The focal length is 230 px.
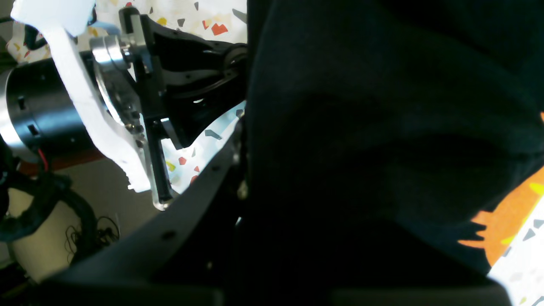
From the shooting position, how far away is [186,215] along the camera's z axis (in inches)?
2.47

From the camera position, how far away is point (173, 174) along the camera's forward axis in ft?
0.84

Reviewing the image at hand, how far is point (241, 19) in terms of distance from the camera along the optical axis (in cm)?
18.8

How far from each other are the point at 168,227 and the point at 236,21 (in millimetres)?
183

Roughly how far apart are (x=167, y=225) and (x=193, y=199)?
12 mm

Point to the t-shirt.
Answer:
(361, 128)

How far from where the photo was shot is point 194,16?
0.665 ft

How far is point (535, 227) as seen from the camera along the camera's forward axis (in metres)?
0.14

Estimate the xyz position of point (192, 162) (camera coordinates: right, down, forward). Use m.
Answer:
(-0.083, 0.010, 0.243)

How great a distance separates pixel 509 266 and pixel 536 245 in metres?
0.02

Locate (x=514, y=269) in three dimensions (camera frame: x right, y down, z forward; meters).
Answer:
(0.160, 0.076, 0.150)

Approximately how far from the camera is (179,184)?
25.5cm

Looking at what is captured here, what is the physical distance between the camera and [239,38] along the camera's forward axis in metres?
0.19

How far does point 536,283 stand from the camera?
148 millimetres
